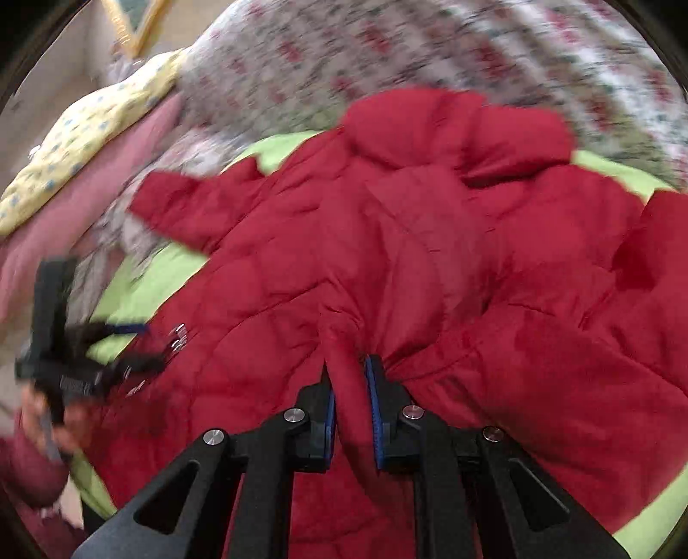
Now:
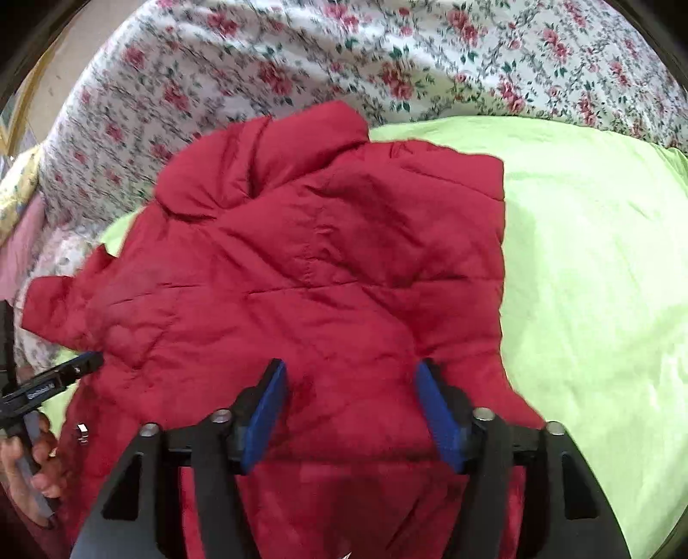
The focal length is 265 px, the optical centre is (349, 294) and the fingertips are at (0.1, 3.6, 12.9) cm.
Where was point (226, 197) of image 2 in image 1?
[433, 158]
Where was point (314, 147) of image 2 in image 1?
[534, 150]
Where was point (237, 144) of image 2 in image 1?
[450, 110]
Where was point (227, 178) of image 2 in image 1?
[437, 140]
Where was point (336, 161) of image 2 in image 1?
[549, 171]
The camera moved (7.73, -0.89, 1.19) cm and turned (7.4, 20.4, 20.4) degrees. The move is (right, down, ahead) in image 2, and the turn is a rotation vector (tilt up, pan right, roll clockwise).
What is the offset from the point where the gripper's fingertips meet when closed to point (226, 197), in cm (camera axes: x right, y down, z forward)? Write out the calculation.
In image 1: (433, 158)
Lens distortion: too large to triangulate
Depth ≈ 23.3 cm
Right of the camera ≈ -12.4 cm
Down from the camera ≈ -9.7 cm
Offset = (right, down, depth) - fingertips = (-12.4, -9.7, 23.3) - (0.1, 3.6, 12.9) = (-12.5, -13.3, 10.4) cm
Would closing now pinch that exact spot? no
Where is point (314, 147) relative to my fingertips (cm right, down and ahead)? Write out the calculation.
In image 1: (534, 150)
Lens distortion: too large to triangulate
Depth ≈ 21.2 cm
Right of the camera ≈ -3.2 cm
Down from the camera ≈ -13.3 cm
Offset = (right, down, depth) - fingertips = (-3.2, -13.3, 21.2) - (0.1, 3.6, 12.9) = (-3.3, -16.9, 8.3) cm
Would closing now pinch that exact spot? no
